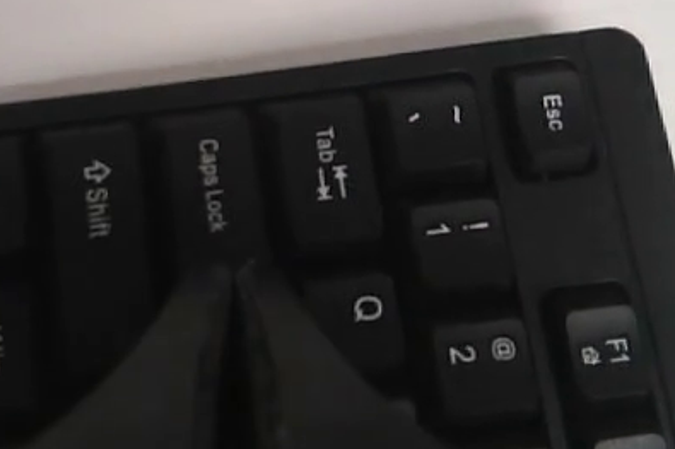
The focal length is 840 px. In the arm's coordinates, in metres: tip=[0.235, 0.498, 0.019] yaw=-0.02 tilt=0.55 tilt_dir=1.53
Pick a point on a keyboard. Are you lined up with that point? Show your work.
Keyboard: at (469, 209)
Where the gripper would land: (225, 356)
Error right in the image ≈ 0.038 m
Error up in the image ≈ 0.025 m
Image right, in the arm's axes = (cos(yaw), sin(yaw)) = (cos(-0.02), sin(-0.02)) = (1.000, -0.020)
Image up, in the arm's axes = (-sin(yaw), cos(yaw)) = (0.020, 1.000)
Move = error right × image right + error up × image up = 0.038 × (1.000, -0.020) + 0.025 × (0.020, 1.000) = (0.038, 0.024) m
Goal = tip + move = (0.235, 0.498) + (0.038, 0.024) = (0.273, 0.522) m
Distance to move = √(0.038² + 0.024²) = 0.045 m
Lined up (within 0.02 m)? 0.045 ≥ 0.02, so no
